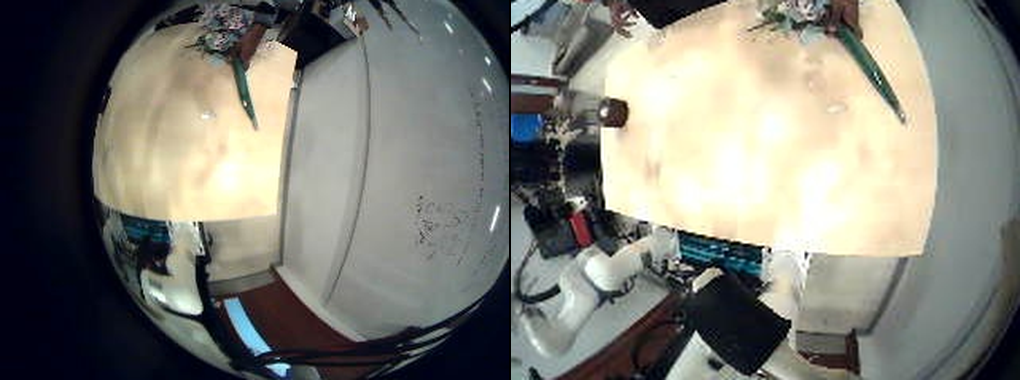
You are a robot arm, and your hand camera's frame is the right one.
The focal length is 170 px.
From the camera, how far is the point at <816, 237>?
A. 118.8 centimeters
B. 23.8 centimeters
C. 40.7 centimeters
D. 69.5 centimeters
C. 40.7 centimeters
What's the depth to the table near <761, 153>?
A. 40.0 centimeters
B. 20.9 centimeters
A. 40.0 centimeters
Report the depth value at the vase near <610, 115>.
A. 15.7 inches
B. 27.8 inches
A. 15.7 inches
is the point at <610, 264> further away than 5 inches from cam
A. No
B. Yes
B. Yes
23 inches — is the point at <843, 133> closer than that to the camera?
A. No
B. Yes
B. Yes
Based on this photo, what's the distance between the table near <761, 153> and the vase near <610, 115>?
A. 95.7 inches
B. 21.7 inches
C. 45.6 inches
B. 21.7 inches
